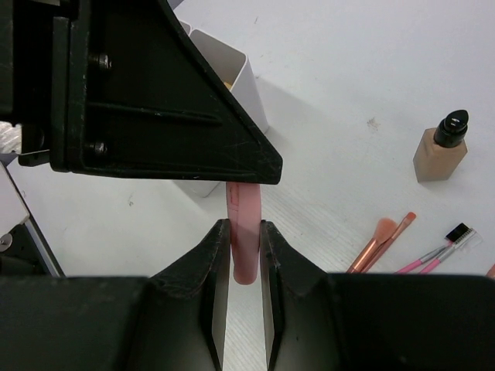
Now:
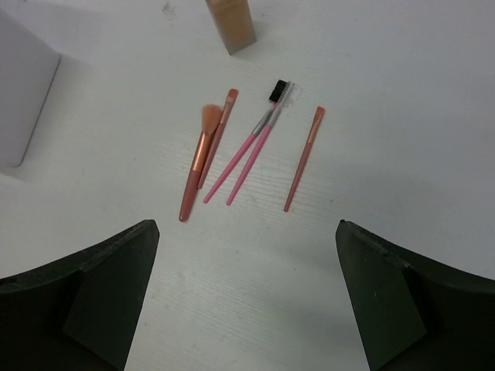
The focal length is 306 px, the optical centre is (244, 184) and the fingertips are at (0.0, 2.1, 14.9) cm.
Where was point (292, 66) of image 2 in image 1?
[476, 214]
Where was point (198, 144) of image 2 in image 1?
[365, 247]
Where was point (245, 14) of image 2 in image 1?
[456, 161]
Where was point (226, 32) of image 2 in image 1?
[427, 167]
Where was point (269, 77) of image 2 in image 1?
[450, 215]
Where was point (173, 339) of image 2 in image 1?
out of view
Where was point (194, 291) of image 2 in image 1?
out of view
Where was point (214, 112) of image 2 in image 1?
[390, 227]
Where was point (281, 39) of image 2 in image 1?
[471, 186]
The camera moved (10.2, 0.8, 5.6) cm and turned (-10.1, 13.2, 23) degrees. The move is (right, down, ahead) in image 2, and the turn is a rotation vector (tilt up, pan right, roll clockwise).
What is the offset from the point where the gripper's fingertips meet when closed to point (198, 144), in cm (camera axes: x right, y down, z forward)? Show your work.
Same point in image 1: (365, 247)
Lens distortion: small
Corrected for the turn = (365, 247) rotated by (10.1, -13.2, -23) degrees = (293, 156)
Disparity in x = 293 - 198 = 95 px
Pixels from centre = 293 - 244 = 49 px
Depth = (focal length * move right - pixels from centre * move ahead) / disparity = (306 * 10.2 - 49 * 5.6) / 95 = (3121.2 - 274.4) / 95 = 2846.8 / 95 = 30.0 cm
Right of the camera = (x - centre x) * depth / focal length = (198 - 244) * 30.0 / 306 = -4.5 cm
Down from the camera = (y - centre y) * depth / focal length = (144 - 184) * 30.0 / 306 = -3.9 cm
From the fingertips = (right, down, depth) - fingertips = (-4.5, -3.9, 30.0) - (0.0, 2.1, 14.9) = (-4.5, -6.0, 15.1) cm
Between the fingers? no
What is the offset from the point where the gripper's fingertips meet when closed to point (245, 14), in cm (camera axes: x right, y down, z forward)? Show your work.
Same point in image 1: (456, 161)
Lens distortion: small
Corrected for the turn = (456, 161) rotated by (10.1, -13.2, -23) degrees = (340, 49)
Disparity in x = 340 - 245 = 95 px
Pixels from centre = 340 - 244 = 96 px
Depth = (focal length * move right - pixels from centre * move ahead) / disparity = (306 * 10.2 - 96 * 5.6) / 95 = (3121.2 - 537.6) / 95 = 2583.6 / 95 = 27.2 cm
Right of the camera: about 0.1 cm
Down from the camera: about -15.3 cm
From the fingertips = (right, down, depth) - fingertips = (0.1, -15.3, 27.2) - (0.0, 2.1, 14.9) = (0.1, -17.4, 12.3) cm
Between the fingers? no
